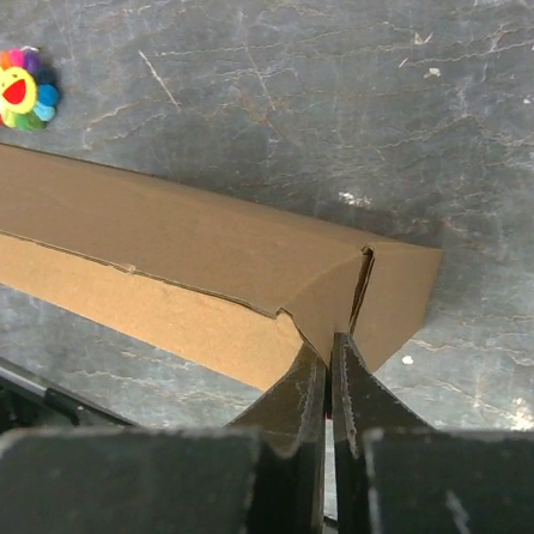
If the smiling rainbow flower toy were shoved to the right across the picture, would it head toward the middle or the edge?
the middle
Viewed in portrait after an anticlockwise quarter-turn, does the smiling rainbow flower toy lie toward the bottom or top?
bottom
